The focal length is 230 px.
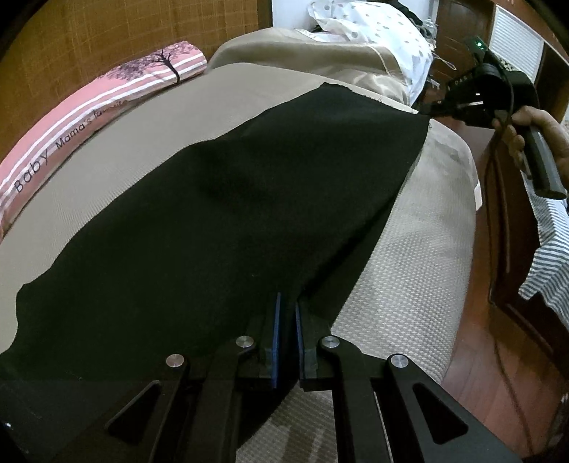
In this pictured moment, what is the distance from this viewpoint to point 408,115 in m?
0.274

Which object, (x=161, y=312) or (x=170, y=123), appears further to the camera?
(x=170, y=123)

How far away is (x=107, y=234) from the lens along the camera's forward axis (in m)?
0.146

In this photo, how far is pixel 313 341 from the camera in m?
0.077

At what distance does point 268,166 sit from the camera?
0.637 ft

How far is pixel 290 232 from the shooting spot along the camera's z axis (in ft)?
0.508

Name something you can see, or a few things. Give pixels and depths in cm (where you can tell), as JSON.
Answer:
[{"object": "black pants", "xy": [219, 218], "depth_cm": 16.1}, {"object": "pink striped pillow", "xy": [84, 120]}, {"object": "bed", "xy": [412, 269], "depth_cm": 14.1}]

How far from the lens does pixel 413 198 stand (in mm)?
183

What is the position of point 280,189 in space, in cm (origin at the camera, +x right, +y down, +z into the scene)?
(-0.3, -3.3, 17.8)

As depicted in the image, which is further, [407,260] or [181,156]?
[181,156]

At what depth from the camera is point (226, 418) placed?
1.65 inches

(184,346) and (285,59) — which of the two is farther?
(285,59)

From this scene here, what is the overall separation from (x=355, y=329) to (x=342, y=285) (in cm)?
2.9

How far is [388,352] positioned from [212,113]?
33.4cm

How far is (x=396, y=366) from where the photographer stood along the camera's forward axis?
2.35 inches

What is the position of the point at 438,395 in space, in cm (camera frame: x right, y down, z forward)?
(4.8, 5.0, 4.3)

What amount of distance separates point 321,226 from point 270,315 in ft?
0.274

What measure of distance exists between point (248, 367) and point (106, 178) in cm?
27.2
